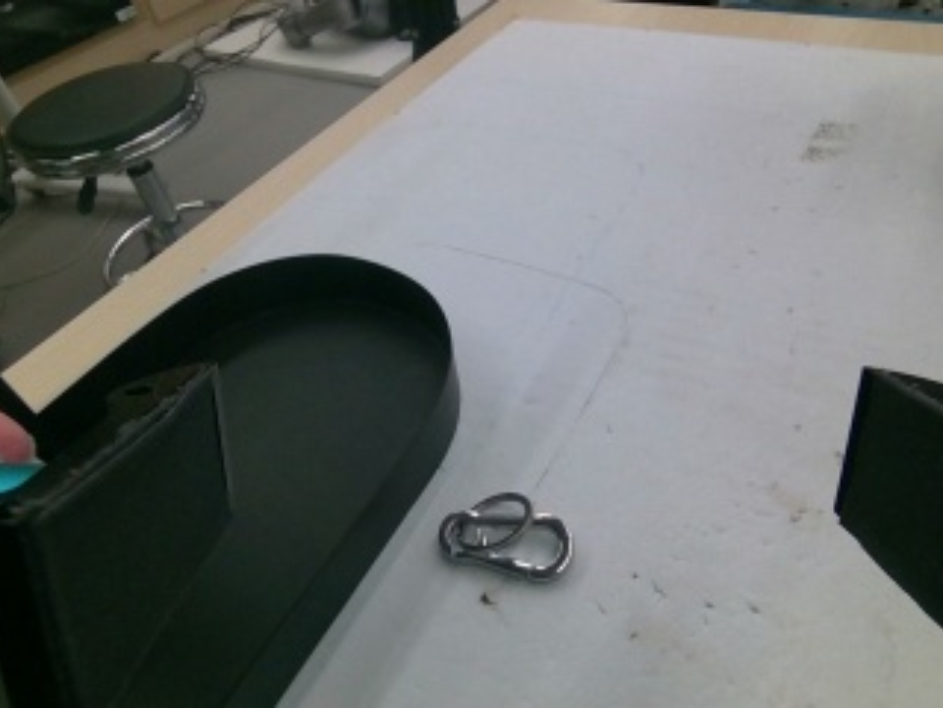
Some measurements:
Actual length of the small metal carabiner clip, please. Approx. 1.8 inches.
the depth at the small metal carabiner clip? Approx. 9.1 inches.
